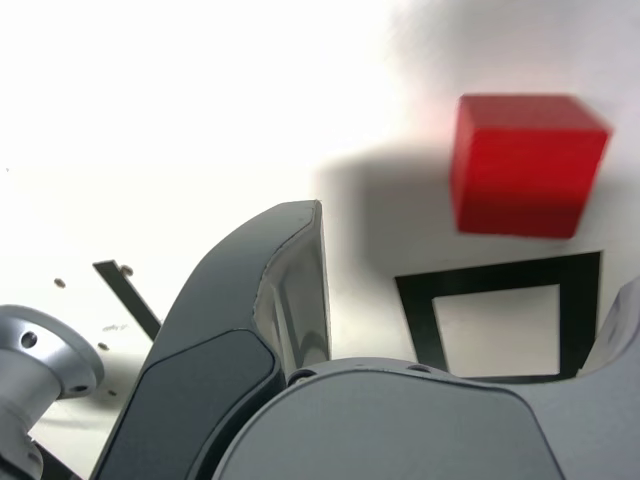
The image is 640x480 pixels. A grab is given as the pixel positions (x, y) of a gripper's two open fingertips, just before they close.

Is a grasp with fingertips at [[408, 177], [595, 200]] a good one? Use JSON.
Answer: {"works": true}

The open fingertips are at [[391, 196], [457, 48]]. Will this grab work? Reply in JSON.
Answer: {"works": false, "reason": "slips"}

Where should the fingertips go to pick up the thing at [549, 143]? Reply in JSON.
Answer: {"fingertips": [[396, 140], [634, 161]]}

